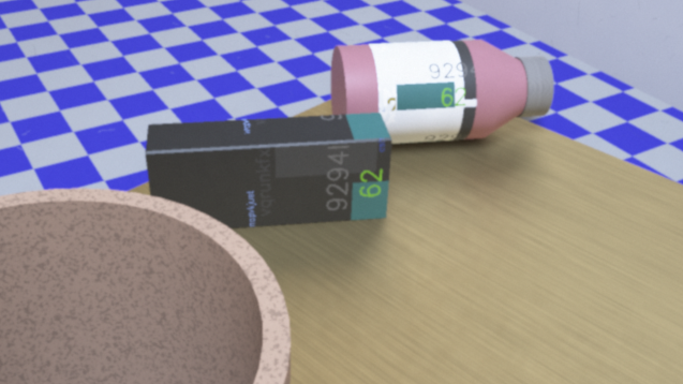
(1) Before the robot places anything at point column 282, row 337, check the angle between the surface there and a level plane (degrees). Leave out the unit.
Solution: 0
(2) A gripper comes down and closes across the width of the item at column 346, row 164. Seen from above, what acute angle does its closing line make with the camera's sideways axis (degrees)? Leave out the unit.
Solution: 80
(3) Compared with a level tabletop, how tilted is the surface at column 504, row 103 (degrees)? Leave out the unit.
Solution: 84
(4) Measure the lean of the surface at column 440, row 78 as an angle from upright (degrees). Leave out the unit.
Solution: 41
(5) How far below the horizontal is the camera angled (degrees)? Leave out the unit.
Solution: 34
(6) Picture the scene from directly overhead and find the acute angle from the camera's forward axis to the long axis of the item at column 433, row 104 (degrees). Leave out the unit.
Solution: 79
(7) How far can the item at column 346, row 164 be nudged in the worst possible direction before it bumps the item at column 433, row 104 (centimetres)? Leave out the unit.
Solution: 2.2
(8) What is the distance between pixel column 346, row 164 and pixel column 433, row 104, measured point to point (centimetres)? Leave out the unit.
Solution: 6.6
